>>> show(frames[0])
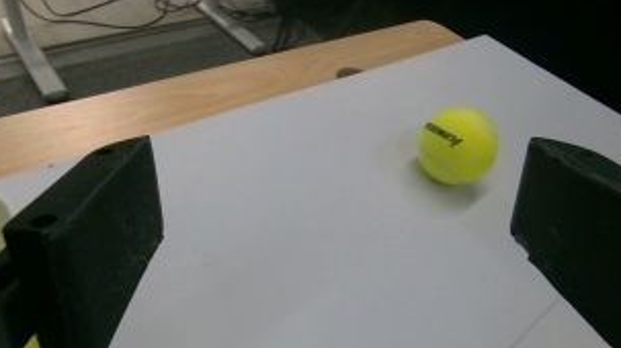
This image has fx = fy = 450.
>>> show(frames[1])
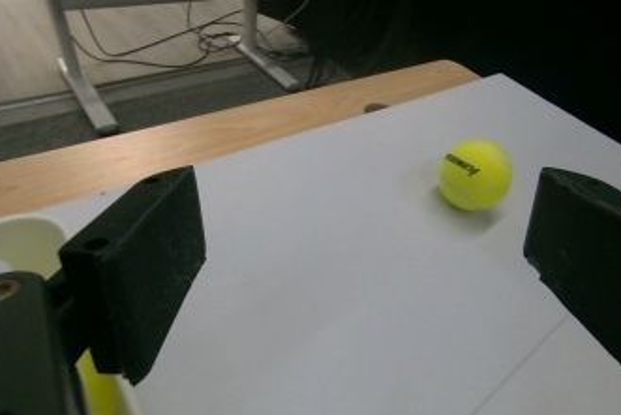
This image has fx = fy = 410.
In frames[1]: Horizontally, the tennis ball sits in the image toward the right.
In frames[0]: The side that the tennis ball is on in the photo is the right.
